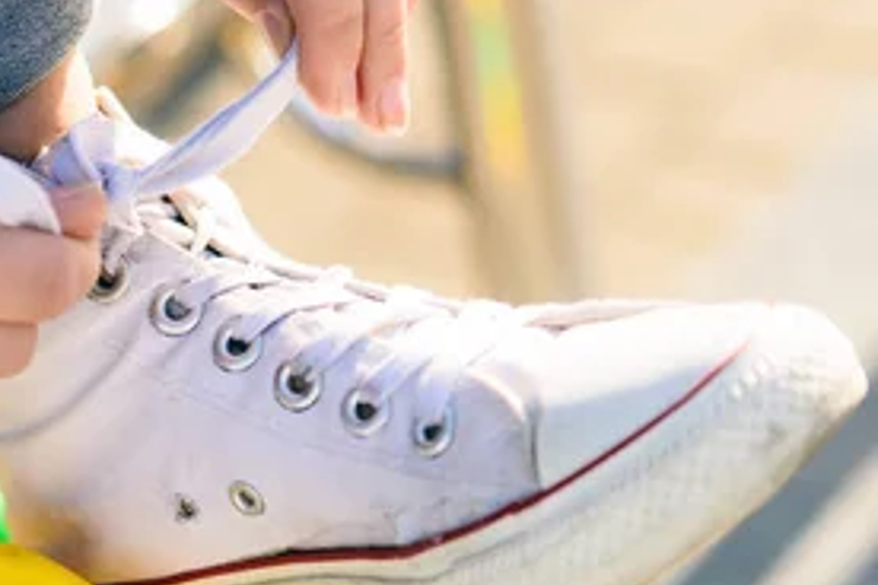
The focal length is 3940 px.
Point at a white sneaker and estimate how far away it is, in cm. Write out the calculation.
Pixel: (367, 424)
Edge pixels: (4, 386), (777, 481)
Span in pixels = √((777 - 4)² + (481 - 386)²) = 779 px
True span ≈ 23.0 cm
Depth = focal length × true span / span in pixels = 3940 × 23.0 / 779 = 116.3 cm
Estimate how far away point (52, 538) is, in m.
1.21
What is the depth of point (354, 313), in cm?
118.9
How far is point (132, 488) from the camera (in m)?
1.19
